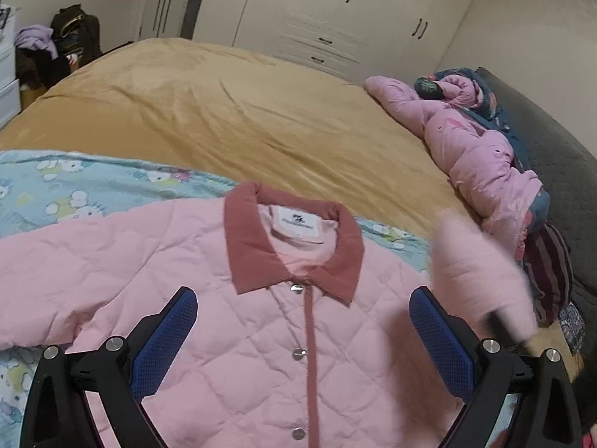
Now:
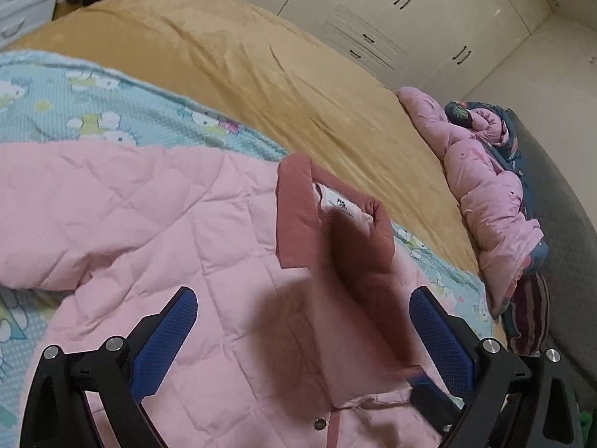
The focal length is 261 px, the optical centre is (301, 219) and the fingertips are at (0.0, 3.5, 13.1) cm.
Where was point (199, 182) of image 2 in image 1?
[153, 235]
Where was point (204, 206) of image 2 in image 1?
[160, 255]
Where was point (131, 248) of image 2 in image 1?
[105, 302]
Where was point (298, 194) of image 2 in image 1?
[244, 222]
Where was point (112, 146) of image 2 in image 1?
[79, 223]
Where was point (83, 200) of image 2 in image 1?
[64, 272]
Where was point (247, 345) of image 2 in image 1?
[215, 367]
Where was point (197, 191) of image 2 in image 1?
[152, 244]
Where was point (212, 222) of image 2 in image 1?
[168, 267]
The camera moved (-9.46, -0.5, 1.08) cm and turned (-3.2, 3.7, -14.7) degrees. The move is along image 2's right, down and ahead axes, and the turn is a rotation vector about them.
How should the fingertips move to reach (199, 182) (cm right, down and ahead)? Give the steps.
Match in image 1: (153, 235)
Lens distortion: too large to triangulate
Depth ~ 28.0 cm
Right of the camera ~ -11.6 cm
Down from the camera ~ -4.1 cm
Offset = (right, down, depth) - fingertips = (-11.6, -4.1, 28.0) - (0.0, 3.5, 13.1) = (-11.6, -7.6, 14.9) cm
Between the fingers? no
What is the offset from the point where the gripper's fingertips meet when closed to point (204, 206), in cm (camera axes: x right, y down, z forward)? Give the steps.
Match in image 1: (160, 255)
Lens distortion: too large to triangulate
Depth ~ 27.1 cm
Right of the camera ~ -10.5 cm
Down from the camera ~ -1.3 cm
Offset = (right, down, depth) - fingertips = (-10.5, -1.3, 27.1) - (0.0, 3.5, 13.1) = (-10.5, -4.8, 14.0) cm
Between the fingers? no
